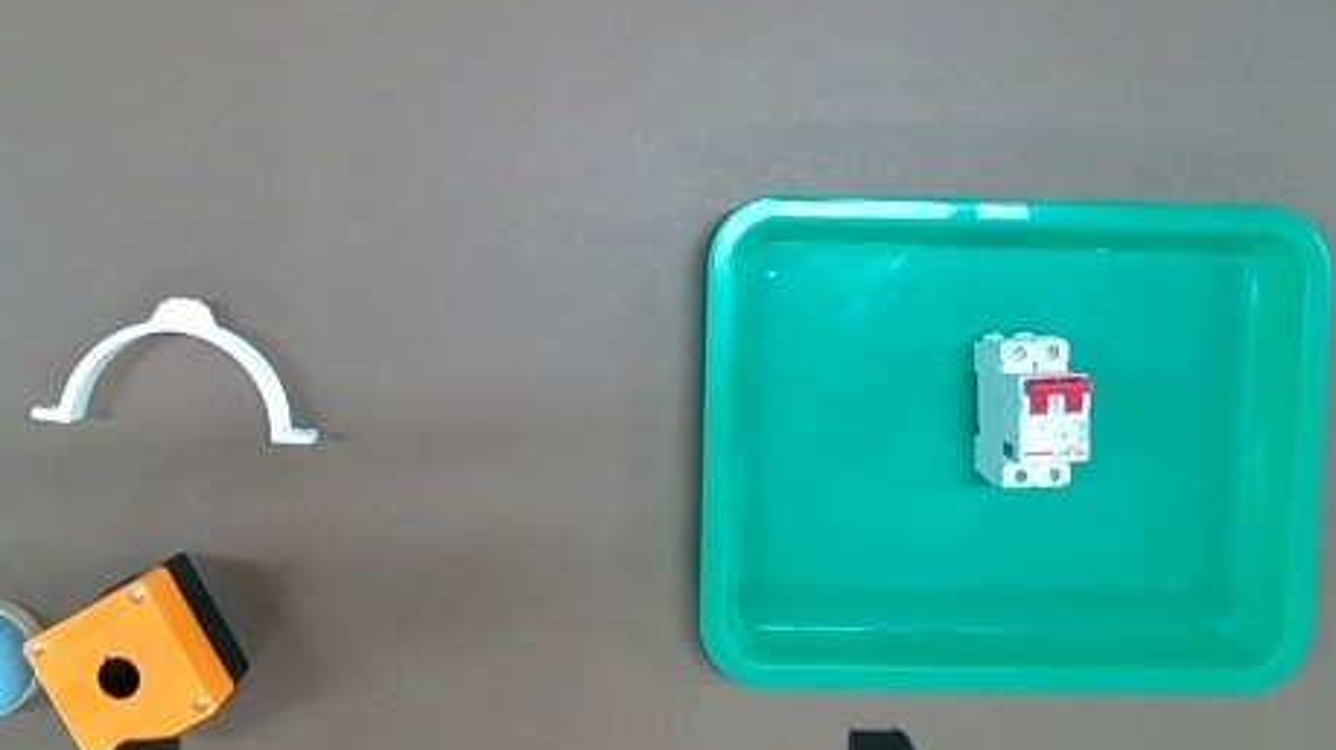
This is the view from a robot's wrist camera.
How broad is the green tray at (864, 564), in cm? 33.3
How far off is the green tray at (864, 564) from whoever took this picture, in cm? 63.2
